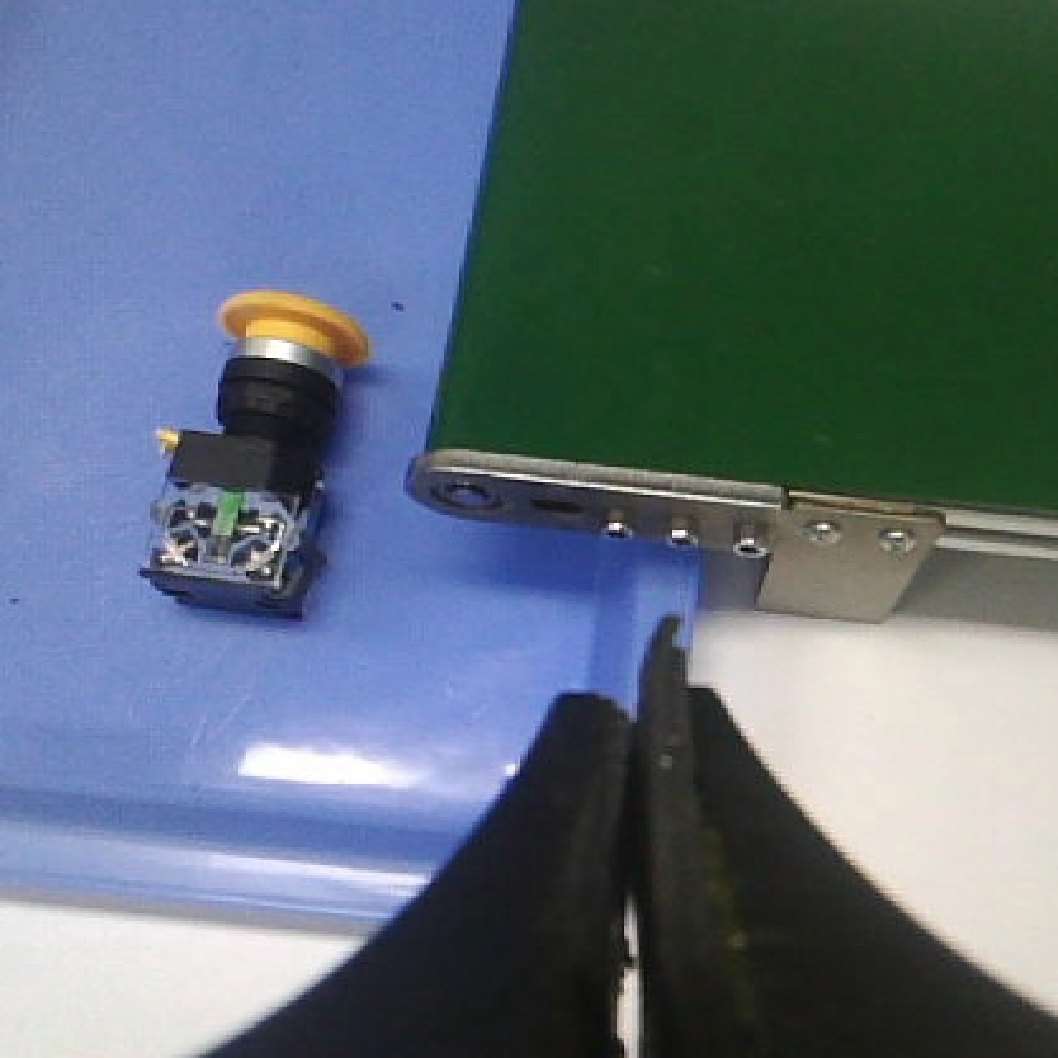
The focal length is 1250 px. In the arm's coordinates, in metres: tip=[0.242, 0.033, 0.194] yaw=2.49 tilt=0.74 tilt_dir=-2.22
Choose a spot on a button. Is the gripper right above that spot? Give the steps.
Button: pixel (247, 452)
Where the gripper would land: (608, 938)
Offset right in the picture ≈ -0.089 m
Offset up in the picture ≈ 0.105 m
Picture right, in the arm's axes = (cos(yaw), sin(yaw)) = (cos(2.49), sin(2.49)) = (-0.795, 0.606)
Picture up, in the arm's axes = (-sin(yaw), cos(yaw)) = (-0.606, -0.795)
Move = offset right × picture right + offset up × picture up = -0.089 × (-0.795, 0.606) + 0.105 × (-0.606, -0.795) = (0.007, -0.137) m
Goal = tip + move = (0.242, 0.033) + (0.007, -0.137) = (0.249, -0.104) m
Distance to move = √(0.007² + (-0.137)²) = 0.137 m
Lined up (within 0.02 m)? 0.137 ≥ 0.02, so no
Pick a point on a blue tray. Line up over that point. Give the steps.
Blue tray: pixel (26, 214)
Where the gripper would land: (608, 938)
Offset right in the picture ≈ -0.168 m
Offset up in the picture ≈ 0.189 m
Picture right, in the arm's axes = (cos(yaw), sin(yaw)) = (cos(2.49), sin(2.49)) = (-0.795, 0.606)
Picture up, in the arm's axes = (-sin(yaw), cos(yaw)) = (-0.606, -0.795)
Move = offset right × picture right + offset up × picture up = -0.168 × (-0.795, 0.606) + 0.189 × (-0.606, -0.795) = (0.019, -0.252) m
Goal = tip + move = (0.242, 0.033) + (0.019, -0.252) = (0.261, -0.219) m
Distance to move = √(0.019² + (-0.252)²) = 0.253 m
Lined up before the move (within 0.02 m)? 0.253 ≥ 0.02, so no
